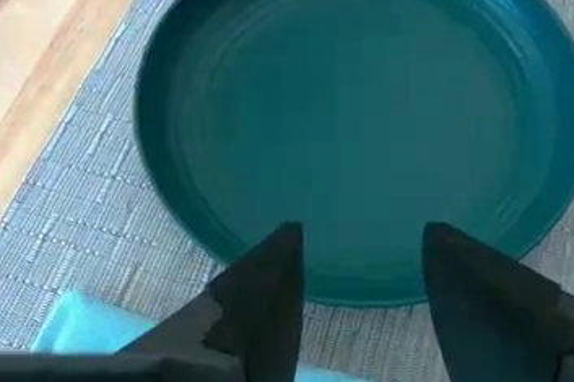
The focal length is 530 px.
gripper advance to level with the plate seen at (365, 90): 0.169 metres
